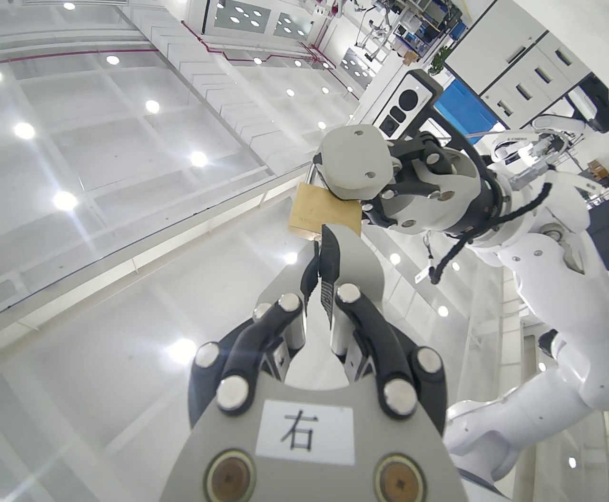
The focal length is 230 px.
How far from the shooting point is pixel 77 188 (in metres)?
2.563

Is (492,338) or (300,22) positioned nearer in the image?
(492,338)

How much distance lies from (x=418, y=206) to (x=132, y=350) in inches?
108.70

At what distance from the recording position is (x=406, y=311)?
3858mm

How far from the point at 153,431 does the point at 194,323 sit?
38.30 inches

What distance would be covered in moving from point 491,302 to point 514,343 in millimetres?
1002

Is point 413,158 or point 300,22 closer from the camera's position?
point 413,158

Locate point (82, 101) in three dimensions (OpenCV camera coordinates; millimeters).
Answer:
(-3300, -1996, 3081)

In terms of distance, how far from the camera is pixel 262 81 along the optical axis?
5005mm

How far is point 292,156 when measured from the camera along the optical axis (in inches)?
167.99

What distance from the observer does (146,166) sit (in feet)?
10.264

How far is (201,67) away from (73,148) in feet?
8.435

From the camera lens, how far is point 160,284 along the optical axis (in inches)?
95.35

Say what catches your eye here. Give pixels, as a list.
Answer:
- lock [317,211]
- key [315,234]

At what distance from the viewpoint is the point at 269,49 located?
548.7cm

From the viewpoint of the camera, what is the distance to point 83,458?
1.522m

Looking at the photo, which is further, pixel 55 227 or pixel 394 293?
pixel 394 293

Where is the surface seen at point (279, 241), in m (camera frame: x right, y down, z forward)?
(-0.377, 0.053, 3.348)
